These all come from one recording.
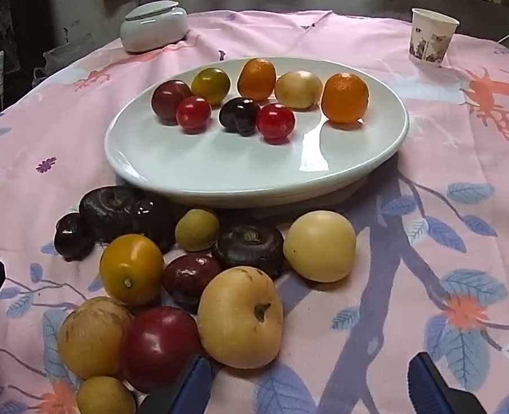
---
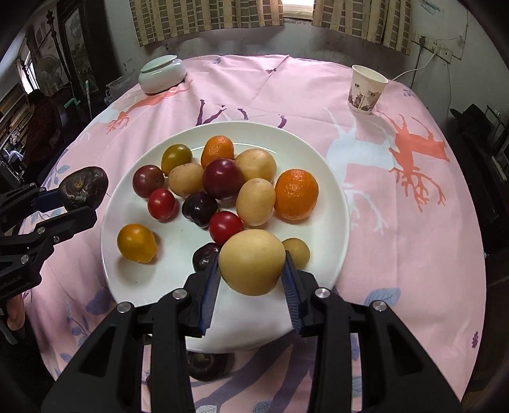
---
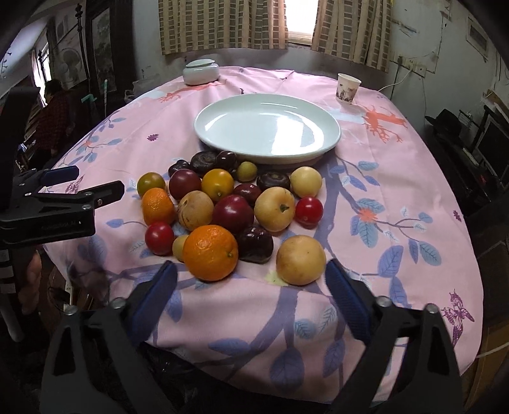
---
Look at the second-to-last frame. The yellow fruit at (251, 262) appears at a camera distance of 94mm.
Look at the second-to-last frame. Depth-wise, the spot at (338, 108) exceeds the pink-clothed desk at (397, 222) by 121mm.
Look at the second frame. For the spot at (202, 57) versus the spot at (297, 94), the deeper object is the spot at (202, 57).
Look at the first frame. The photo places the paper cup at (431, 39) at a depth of 419mm.
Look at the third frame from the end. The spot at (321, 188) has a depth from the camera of 201mm.
